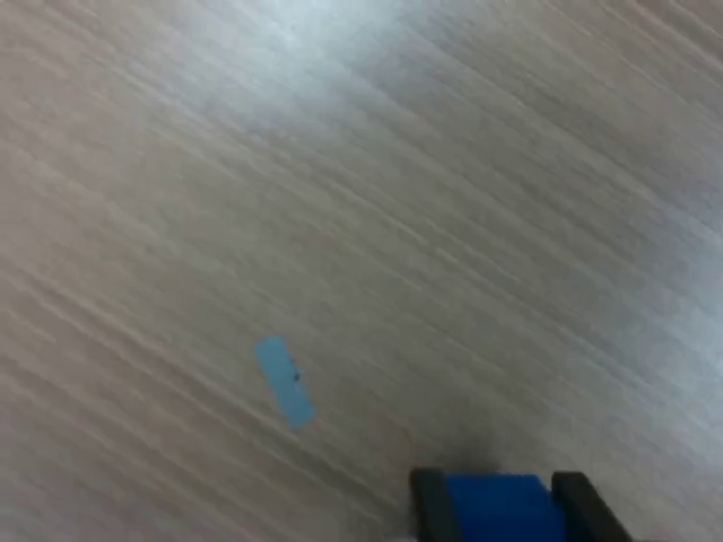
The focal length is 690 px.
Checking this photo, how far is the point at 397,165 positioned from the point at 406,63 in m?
0.025

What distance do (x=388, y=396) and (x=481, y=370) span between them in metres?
0.025

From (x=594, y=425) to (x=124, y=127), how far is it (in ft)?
0.465

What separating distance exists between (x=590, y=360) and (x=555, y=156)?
5.3cm

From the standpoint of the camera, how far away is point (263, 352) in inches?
6.97

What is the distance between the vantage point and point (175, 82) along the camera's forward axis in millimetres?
172

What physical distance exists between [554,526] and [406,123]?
0.328ft

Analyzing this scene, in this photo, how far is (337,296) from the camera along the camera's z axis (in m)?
0.177

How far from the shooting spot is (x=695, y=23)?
0.176 m

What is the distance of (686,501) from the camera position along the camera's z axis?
7.19 inches

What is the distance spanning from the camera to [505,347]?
17.9cm

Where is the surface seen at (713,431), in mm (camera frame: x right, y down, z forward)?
(92, 41, 182)

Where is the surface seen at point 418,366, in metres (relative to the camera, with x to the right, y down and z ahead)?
(0.015, 0.024, 0.179)

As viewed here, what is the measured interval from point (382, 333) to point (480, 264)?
1.22 inches

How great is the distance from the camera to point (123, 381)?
176mm

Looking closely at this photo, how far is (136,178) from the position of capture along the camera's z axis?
6.83 inches

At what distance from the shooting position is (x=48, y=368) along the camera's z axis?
0.176 meters

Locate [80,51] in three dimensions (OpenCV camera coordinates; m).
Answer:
(-0.069, -0.054, 0.171)
